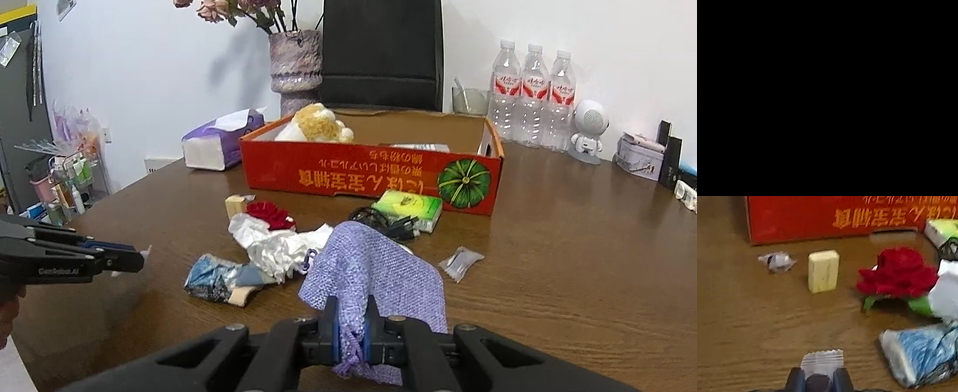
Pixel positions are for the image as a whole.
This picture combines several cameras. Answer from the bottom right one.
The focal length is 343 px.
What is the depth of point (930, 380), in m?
0.20
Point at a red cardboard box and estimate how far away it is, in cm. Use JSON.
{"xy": [867, 208], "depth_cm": 35.1}
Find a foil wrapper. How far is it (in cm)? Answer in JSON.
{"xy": [777, 261], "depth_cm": 29.8}
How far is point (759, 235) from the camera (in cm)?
33.9
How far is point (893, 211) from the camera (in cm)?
36.2
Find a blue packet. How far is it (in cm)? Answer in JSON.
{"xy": [932, 355], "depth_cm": 19.9}
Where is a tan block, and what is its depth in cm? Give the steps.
Position in the image: (822, 271)
Edges: (823, 251), (823, 291)
Size in pixels = 291 − 251 = 40 px
Real size ≈ 3.3 cm
Depth = focal length × real size / size in pixels = 343 × 3.3 / 40 = 28.3 cm
